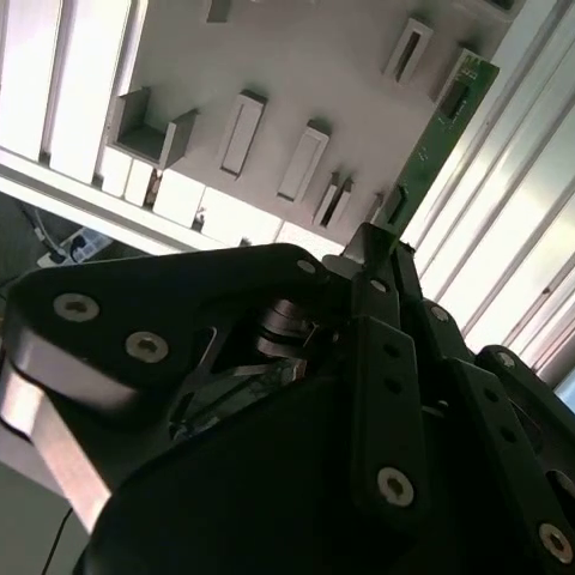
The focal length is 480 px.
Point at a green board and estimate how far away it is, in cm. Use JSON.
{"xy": [472, 83], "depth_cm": 14.9}
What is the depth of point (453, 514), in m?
0.073
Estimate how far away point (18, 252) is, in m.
1.316
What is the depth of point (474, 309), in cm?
40.5
